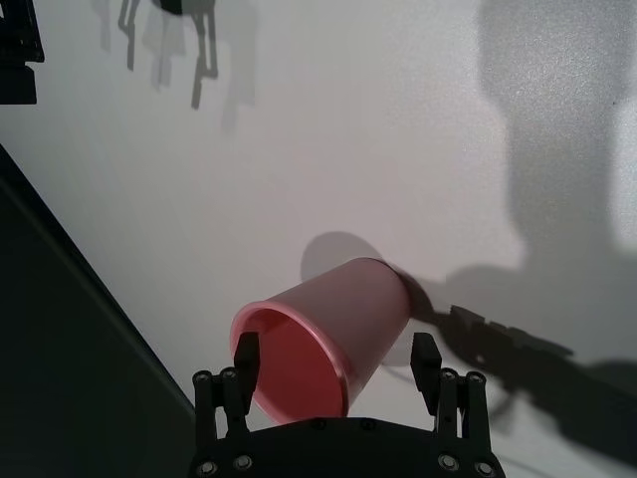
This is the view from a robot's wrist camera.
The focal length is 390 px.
What's the distance from my viewpoint to point (446, 290) (metres)? Reply in plain English. Answer: Along the camera's viewing axis, point (446, 290) is 0.203 m out.
Of point (188, 119) and point (508, 88), which is a longer way from the camera? Reply in plain English. Answer: Of the pair point (188, 119) and point (508, 88), the one farther out is point (188, 119).
Estimate how far from the lens point (101, 425) is. Give it in metres. Reply in plain English. Answer: Point (101, 425) sits 0.785 m from the camera.
